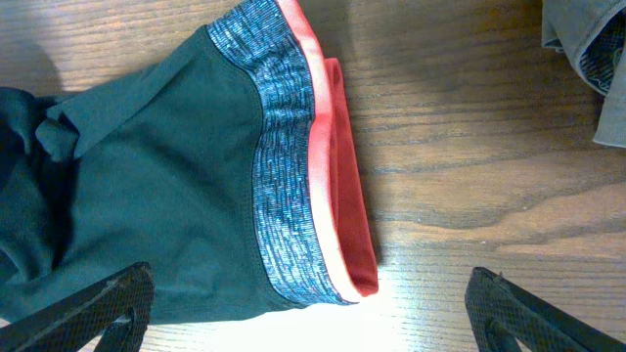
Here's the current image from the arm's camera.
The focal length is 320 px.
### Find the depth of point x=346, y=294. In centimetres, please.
~16.5 cm.

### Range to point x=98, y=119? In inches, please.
~9.0 in.

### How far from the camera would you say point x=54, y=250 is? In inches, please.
~9.5 in.

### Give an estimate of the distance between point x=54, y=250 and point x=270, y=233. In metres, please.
~0.192 m.

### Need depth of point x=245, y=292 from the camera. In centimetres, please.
~20.4 cm.

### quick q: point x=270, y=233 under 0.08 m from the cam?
No.

